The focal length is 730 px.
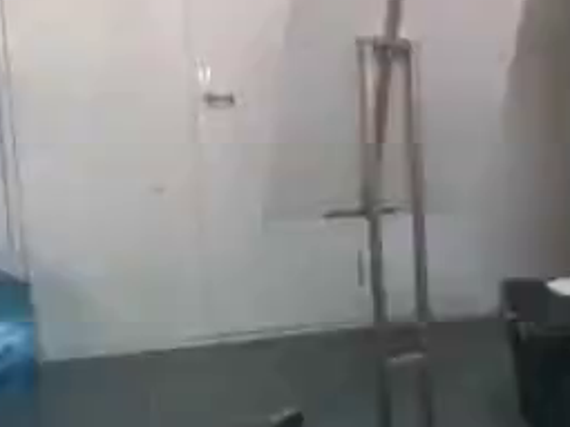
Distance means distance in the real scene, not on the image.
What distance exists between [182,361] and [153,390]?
0.339m

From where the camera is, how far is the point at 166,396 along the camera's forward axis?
2629 millimetres

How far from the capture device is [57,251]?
3.141 meters

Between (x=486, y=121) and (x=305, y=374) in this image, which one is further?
(x=305, y=374)

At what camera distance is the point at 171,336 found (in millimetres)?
3246

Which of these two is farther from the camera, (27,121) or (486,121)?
(27,121)

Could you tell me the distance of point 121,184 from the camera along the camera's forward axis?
3169 millimetres

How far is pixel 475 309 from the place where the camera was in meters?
3.277

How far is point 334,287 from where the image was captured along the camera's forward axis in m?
3.316

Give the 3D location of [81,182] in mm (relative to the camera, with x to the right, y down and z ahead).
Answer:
(-790, -121, 3141)

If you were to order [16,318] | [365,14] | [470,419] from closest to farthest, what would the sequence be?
[365,14]
[470,419]
[16,318]

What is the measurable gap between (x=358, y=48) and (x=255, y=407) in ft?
4.522

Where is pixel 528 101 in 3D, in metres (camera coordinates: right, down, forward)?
(1.116, -0.516, 3.225)

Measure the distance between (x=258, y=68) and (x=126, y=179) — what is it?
0.716 meters

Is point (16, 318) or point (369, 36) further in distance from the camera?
point (16, 318)

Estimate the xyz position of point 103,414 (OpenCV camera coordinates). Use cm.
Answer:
(-57.5, 65.9, 251.0)

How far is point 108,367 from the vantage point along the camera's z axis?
3.085 metres

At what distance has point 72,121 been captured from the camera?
3.117 m

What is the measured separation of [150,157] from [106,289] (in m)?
0.572

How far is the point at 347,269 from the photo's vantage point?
3.315m

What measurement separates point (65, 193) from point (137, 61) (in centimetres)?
60.1

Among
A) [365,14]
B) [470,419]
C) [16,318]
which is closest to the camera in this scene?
[365,14]

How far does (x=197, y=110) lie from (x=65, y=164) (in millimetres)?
557
